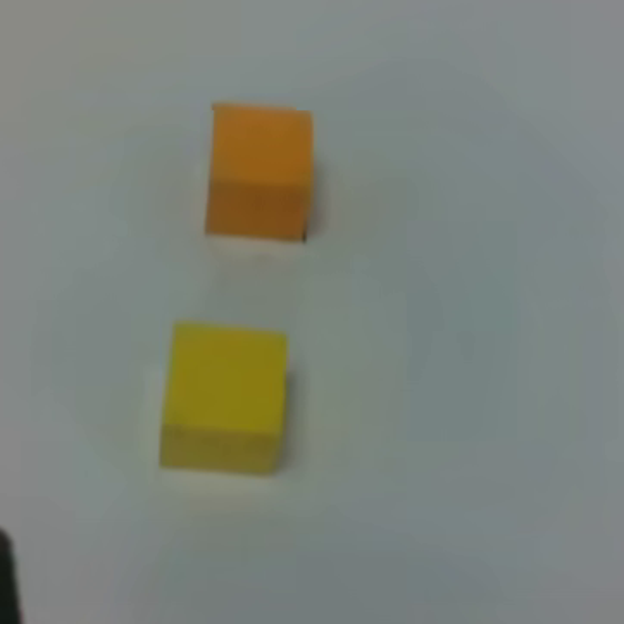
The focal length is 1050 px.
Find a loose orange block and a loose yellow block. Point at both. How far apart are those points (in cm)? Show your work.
Loose orange block: pixel (259, 169), depth ≈ 41.1 cm
Loose yellow block: pixel (224, 395), depth ≈ 35.9 cm
Gap in the image plane ≈ 8.5 cm
Depth gap = 41.1 − 35.9 = 5.2 cm
Straight-line distance = √(gap in the image plane² + depth gap²) = √(8.5² + 5.2²) = 10.0 cm
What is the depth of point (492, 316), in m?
0.439
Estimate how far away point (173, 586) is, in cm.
35.6
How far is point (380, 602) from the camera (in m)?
0.365
